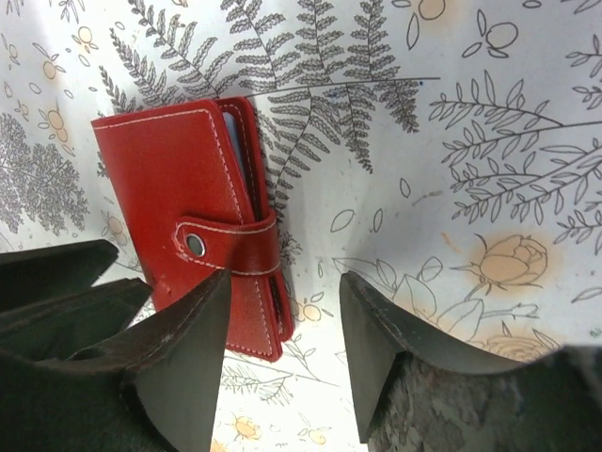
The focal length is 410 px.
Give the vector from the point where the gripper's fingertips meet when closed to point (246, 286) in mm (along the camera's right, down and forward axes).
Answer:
(-15, 3, 5)

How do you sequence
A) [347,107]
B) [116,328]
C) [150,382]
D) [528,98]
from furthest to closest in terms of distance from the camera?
[116,328] > [347,107] > [528,98] > [150,382]

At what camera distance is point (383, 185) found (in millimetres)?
135

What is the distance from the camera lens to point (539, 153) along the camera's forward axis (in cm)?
11.2

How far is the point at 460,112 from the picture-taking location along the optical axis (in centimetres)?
11.6

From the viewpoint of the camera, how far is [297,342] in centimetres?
18.2

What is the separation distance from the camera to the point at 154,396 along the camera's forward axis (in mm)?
66

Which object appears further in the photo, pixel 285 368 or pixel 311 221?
pixel 285 368

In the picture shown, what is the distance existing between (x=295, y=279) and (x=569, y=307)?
94 mm

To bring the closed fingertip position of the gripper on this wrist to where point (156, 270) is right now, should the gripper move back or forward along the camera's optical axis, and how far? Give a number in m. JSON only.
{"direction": "forward", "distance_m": 0.033}

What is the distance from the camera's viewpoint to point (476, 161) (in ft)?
0.392

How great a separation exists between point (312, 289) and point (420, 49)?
0.095m

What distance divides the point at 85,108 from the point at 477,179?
0.171m

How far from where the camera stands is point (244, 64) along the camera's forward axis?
14.1 centimetres

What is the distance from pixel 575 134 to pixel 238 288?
0.385ft

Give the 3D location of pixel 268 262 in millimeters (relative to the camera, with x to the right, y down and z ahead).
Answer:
(-12, 13, 149)

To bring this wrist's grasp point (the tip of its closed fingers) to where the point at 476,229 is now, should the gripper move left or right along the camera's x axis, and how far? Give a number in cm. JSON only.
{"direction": "right", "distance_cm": 6.0}

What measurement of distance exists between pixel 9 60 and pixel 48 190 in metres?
0.069

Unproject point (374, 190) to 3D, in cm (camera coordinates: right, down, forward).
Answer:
(2.4, -1.2, 13.7)

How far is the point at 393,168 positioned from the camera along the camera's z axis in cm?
13.1

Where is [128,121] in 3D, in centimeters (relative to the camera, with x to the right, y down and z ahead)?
(-6.4, -3.8, 14.8)

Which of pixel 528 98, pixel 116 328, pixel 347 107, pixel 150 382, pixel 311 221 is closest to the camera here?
pixel 150 382

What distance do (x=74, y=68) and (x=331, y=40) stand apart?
0.125 m

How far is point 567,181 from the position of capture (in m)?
0.111

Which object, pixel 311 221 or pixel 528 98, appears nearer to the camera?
pixel 528 98

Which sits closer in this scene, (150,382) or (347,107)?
(150,382)

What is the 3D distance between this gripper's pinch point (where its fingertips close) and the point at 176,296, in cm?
6.3
